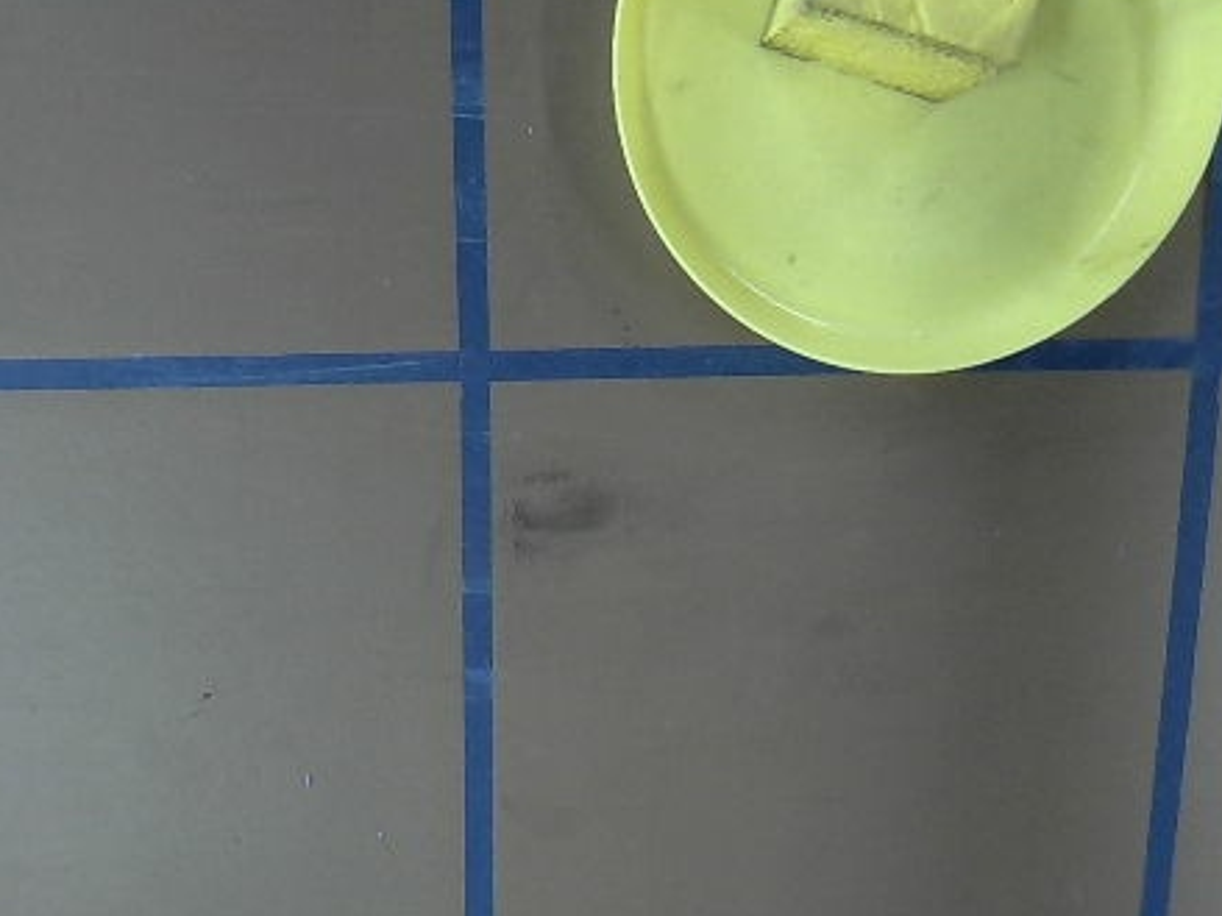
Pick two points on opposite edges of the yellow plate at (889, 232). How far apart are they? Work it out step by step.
Physical size ≈ 17.8 cm
Opposite edges: (624, 146), (1212, 146)
Apparent size = 1212 − 624 = 588 px
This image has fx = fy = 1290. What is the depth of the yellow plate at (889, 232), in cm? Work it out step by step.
Distance from the camera = focal length × physical size ÷ apparent size = 1290 × 17.8 ÷ 588 = 39.1 cm
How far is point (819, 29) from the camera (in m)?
0.357
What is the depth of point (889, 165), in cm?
40.3
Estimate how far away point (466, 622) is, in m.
0.435
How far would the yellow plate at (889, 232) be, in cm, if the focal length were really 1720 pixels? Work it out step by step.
Distance from the camera = focal length × physical size ÷ apparent size = 1720 × 17.8 ÷ 588 = 52.1 cm
